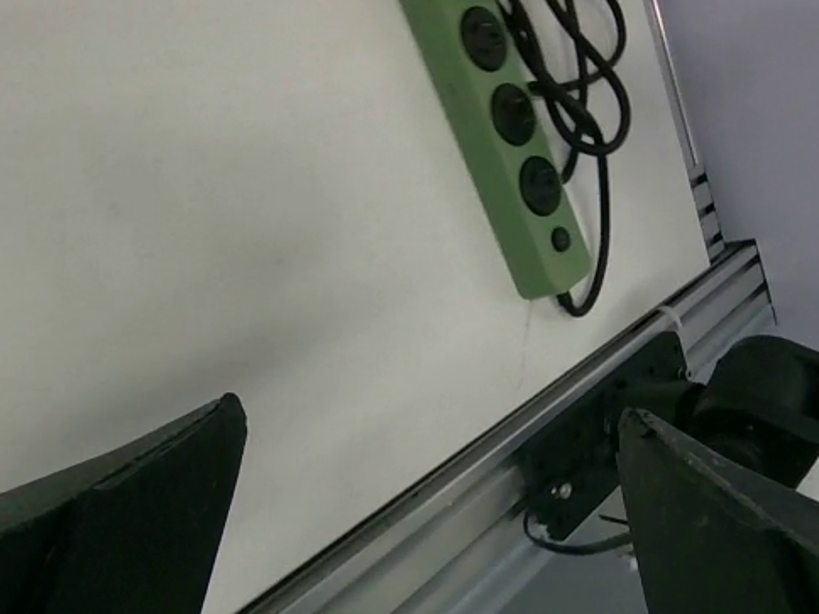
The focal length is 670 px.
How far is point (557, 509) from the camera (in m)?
0.421
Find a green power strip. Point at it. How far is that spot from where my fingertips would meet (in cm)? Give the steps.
Where the fingertips would meet: pixel (429, 419), depth ≈ 14.9 cm
Green power strip: pixel (456, 24), depth ≈ 36.3 cm
Forward = object depth - fingertip depth = 36.3 - 14.9 = 21.4 cm
Right of the fingertips ≈ 0.6 cm
Down from the fingertips ≈ -19.2 cm
Distance = √(forward² + right² + down²) = √(21.4² + 0.6² + (-19.2)²) = 28.8 cm
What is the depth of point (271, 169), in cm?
31.6
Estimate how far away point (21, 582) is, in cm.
7.4
